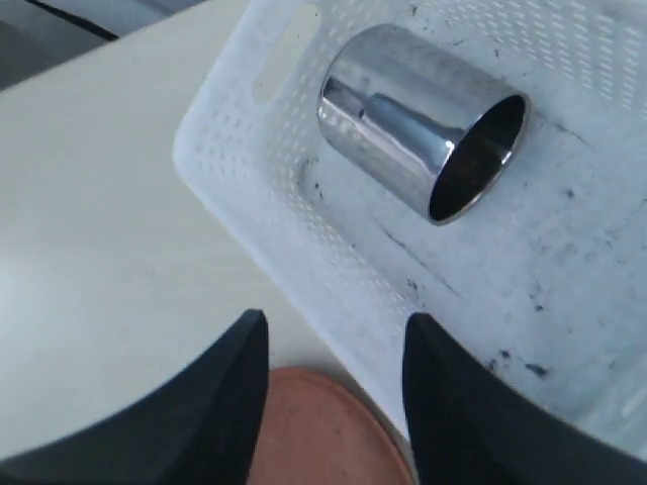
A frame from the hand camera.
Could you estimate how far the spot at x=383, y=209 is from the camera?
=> about 27.7 cm
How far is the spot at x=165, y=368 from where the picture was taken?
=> about 35.9 cm
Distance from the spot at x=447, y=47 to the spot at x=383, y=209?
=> about 9.2 cm
